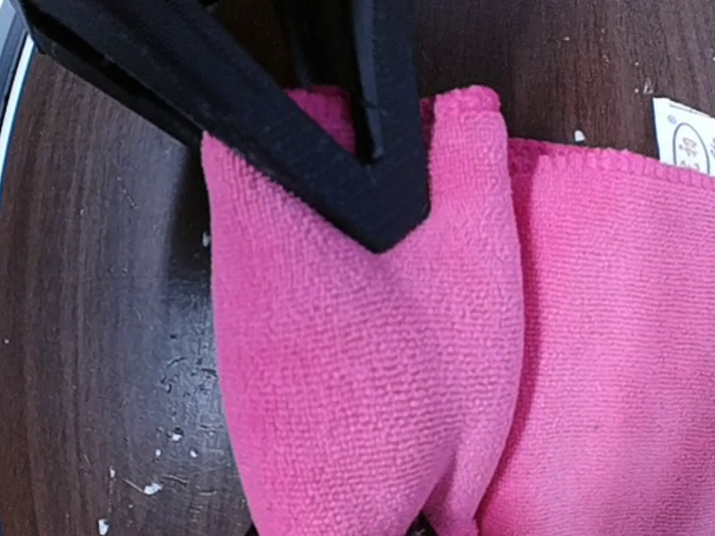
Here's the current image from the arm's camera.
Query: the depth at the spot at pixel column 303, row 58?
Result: I'd say 0.094 meters.
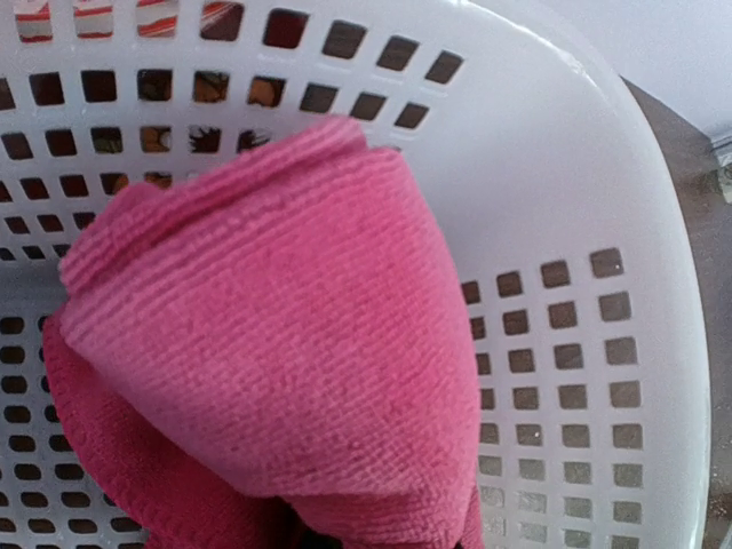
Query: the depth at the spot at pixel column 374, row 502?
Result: I'd say 0.055 meters.
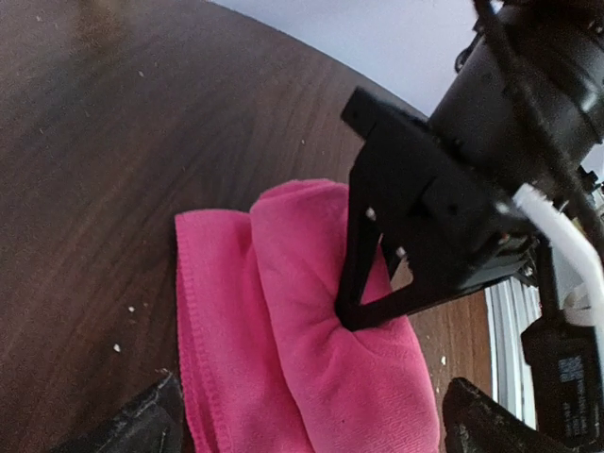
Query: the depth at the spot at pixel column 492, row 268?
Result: I'd say 0.085 meters.
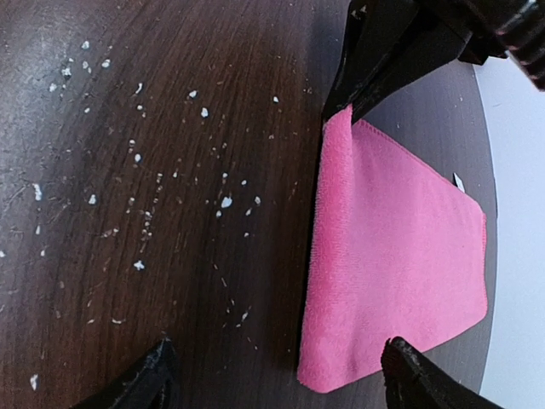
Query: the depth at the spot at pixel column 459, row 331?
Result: I'd say 0.255 meters.
